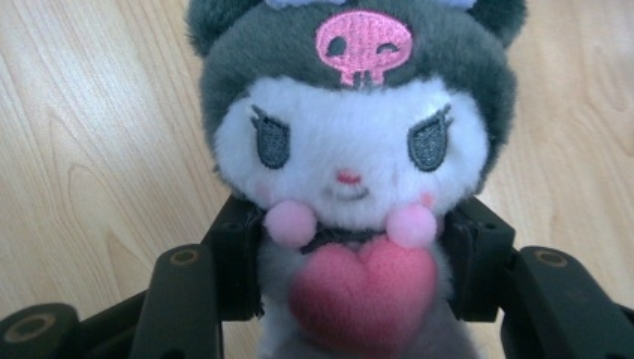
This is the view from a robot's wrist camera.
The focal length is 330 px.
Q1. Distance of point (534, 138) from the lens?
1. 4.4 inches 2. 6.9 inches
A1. 2. 6.9 inches

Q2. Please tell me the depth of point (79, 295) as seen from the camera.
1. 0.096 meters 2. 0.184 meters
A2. 2. 0.184 meters

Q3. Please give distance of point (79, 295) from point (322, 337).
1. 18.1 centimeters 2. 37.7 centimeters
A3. 1. 18.1 centimeters

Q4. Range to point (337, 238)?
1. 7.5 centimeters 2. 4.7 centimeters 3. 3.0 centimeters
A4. 1. 7.5 centimeters

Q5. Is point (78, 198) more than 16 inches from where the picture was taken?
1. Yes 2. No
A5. 2. No

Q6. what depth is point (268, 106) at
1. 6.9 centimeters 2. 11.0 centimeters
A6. 1. 6.9 centimeters

